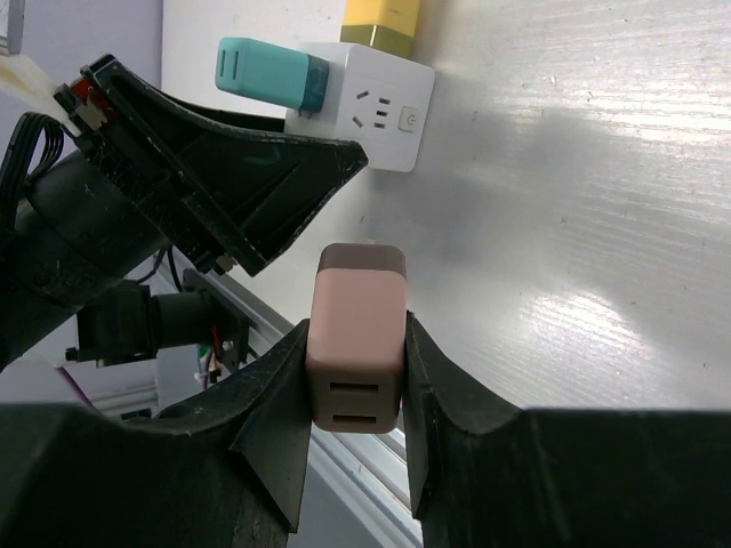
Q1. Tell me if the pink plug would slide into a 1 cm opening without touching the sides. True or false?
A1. false

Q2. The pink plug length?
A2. approximately 5.5 cm

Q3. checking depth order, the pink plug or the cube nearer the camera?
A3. the pink plug

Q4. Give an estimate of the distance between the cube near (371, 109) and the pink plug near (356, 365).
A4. approximately 16.1 cm

